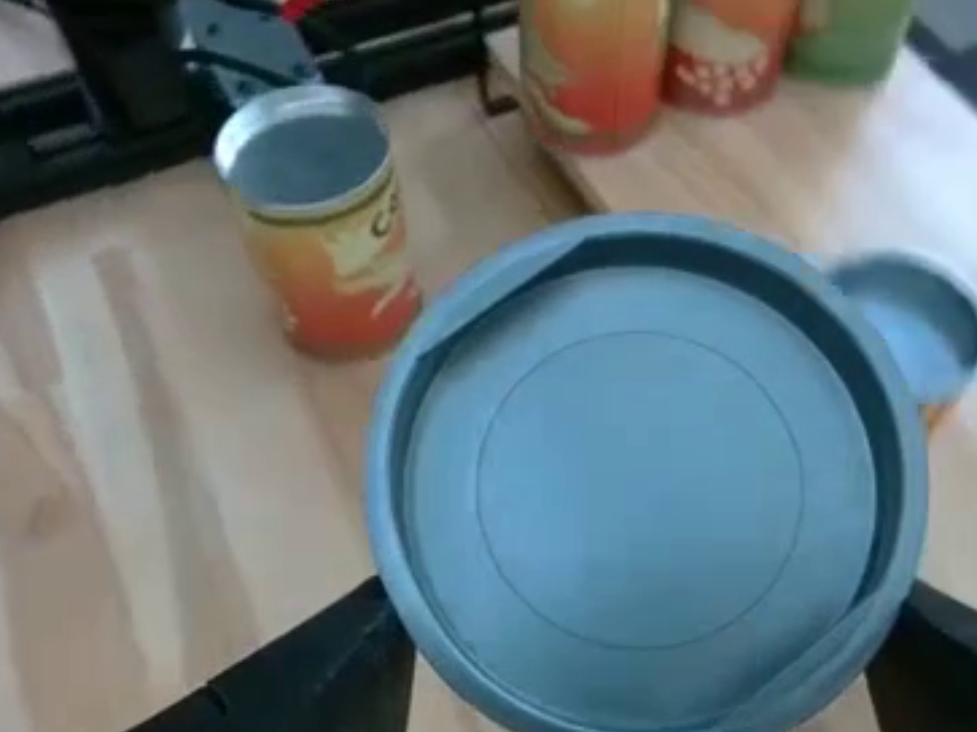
Would taping a card over the left half of the image leave the blue-grey lid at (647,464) mostly uncovered?
Answer:
yes
Moving the blue-grey lid away from the photo's centre by pushing: which side is the pusher on, left or right?
Answer:
left
